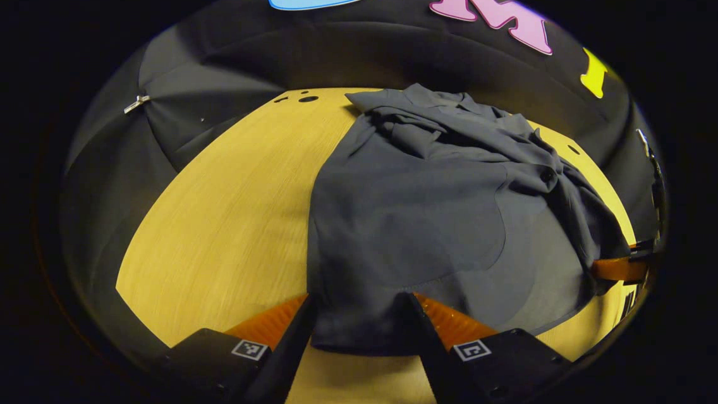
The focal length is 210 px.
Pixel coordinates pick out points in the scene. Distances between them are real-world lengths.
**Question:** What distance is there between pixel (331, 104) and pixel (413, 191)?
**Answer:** about 36.2 cm

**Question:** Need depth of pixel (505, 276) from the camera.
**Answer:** about 13.4 cm

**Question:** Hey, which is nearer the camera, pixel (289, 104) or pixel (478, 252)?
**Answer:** pixel (478, 252)

